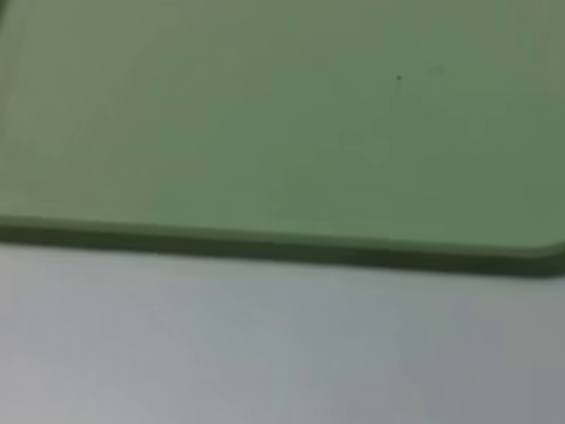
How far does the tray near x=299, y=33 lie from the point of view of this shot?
About 16.3 inches
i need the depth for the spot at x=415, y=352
About 13.5 inches
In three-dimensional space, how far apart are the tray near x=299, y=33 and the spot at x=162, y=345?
About 5.2 inches
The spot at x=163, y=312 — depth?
About 14.3 inches
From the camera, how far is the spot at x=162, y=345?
About 14.0 inches
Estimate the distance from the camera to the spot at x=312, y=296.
About 14.2 inches
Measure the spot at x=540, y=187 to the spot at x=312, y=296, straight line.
About 3.4 inches
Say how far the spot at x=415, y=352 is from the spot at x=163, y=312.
About 3.3 inches
